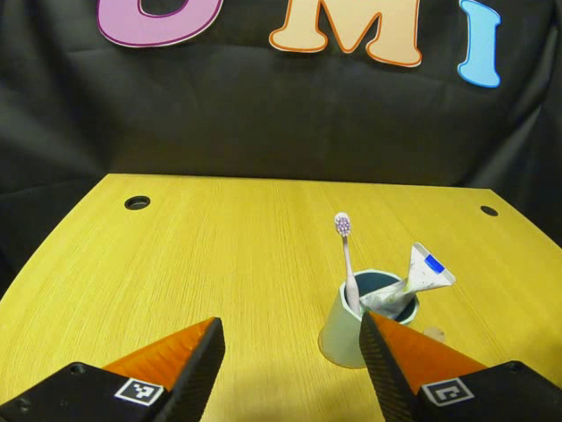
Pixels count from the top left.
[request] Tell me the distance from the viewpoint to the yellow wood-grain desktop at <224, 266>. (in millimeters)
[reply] Approx. 398 mm.
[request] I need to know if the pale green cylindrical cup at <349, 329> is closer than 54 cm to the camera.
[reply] Yes.
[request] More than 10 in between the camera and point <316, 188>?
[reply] Yes.
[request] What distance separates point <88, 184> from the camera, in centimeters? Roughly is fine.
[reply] Approx. 59 cm.
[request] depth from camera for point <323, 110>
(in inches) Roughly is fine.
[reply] Approx. 22 in.
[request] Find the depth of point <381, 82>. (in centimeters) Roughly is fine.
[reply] Approx. 53 cm.
